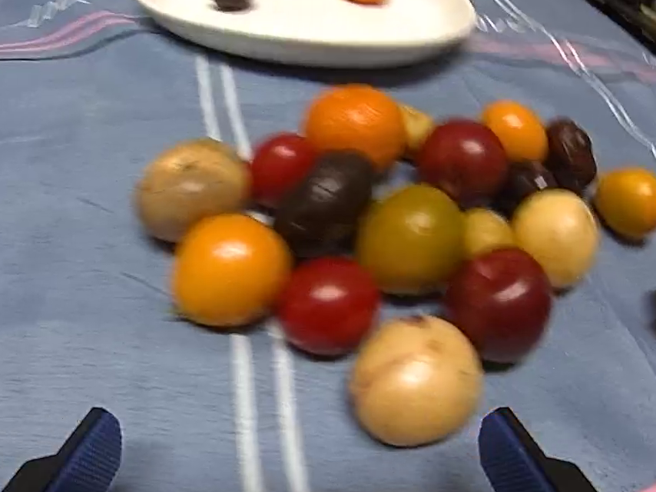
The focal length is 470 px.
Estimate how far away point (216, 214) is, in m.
0.16
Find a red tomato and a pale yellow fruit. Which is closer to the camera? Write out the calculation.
Red tomato: at (329, 300), depth ≈ 14.2 cm
Pale yellow fruit: at (488, 231), depth ≈ 17.1 cm
Compare the depths: 14.2 < 17.1
Answer: red tomato
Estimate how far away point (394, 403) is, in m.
0.13
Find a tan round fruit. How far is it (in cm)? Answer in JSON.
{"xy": [415, 383], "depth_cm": 12.6}
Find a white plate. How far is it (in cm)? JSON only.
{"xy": [299, 22], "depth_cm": 30.3}
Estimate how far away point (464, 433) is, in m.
0.14
